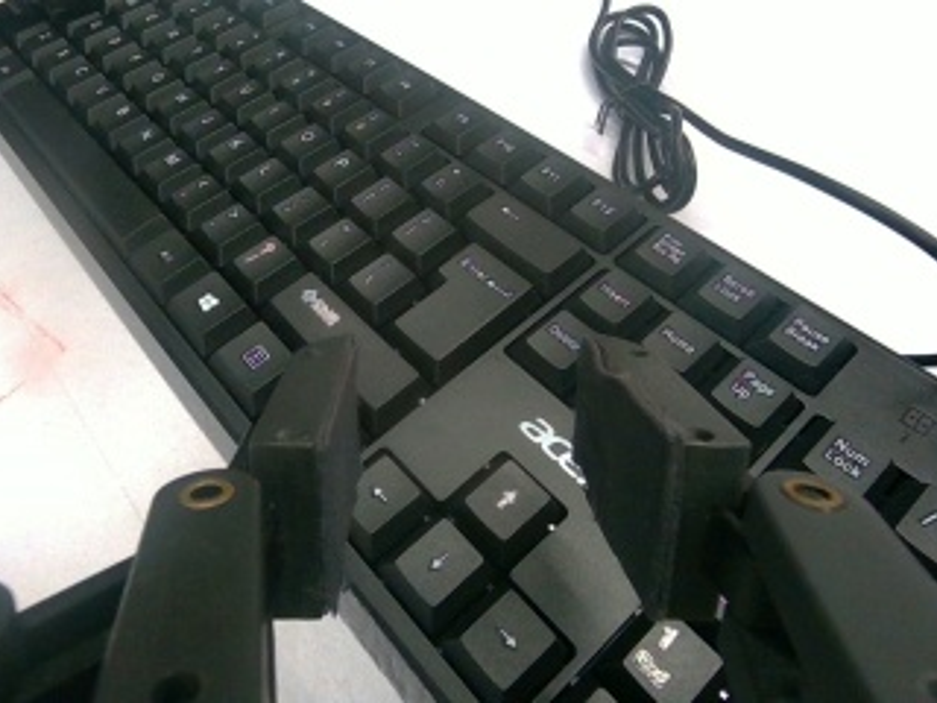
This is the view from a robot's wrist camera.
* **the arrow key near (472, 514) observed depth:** 13.1 cm
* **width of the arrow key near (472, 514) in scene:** 1.7 cm
